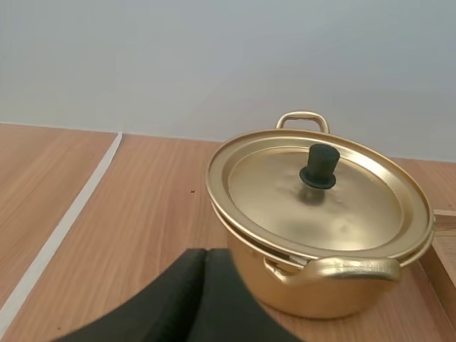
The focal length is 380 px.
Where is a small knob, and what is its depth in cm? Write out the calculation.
Pixel: (317, 174)
Endpoints: (314, 187), (328, 145)
Size in the image = sqrt((328 - 314)^2 + (187 - 145)^2) = 44 px
Real size ≈ 3.3 cm
Depth = focal length * real size / size in the image = 380 * 3.3 / 44 = 28.5 cm
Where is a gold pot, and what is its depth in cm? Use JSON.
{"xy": [323, 218], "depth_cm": 25.6}
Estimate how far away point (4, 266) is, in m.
0.29
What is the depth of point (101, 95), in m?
0.47
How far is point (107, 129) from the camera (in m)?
0.50
